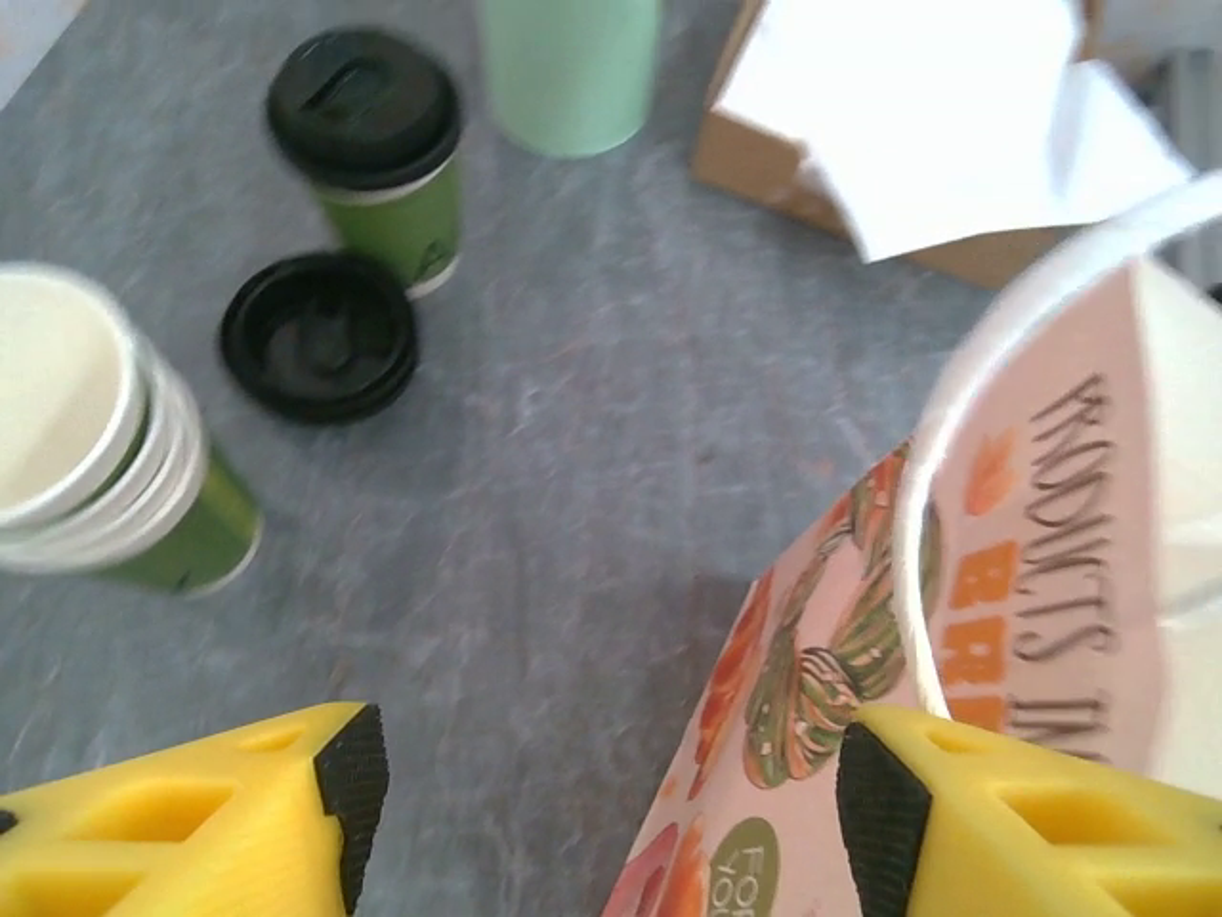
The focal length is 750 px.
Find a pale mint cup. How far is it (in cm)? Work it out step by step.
Position in the image: (569, 67)
Edges: (485, 79), (653, 79)
Size in pixels = 653 - 485 = 168 px
Actual size ≈ 10.3 cm
Distance = focal length × actual size / size in pixels = 750 × 10.3 / 168 = 46.0 cm
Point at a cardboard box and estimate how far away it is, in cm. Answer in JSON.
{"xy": [764, 182], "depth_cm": 45.3}
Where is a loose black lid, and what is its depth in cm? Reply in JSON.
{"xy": [319, 339], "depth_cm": 37.5}
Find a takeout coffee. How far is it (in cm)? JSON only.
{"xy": [373, 144], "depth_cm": 31.8}
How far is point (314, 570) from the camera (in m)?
0.37
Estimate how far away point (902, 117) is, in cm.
44.6
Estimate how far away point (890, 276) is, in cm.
45.8
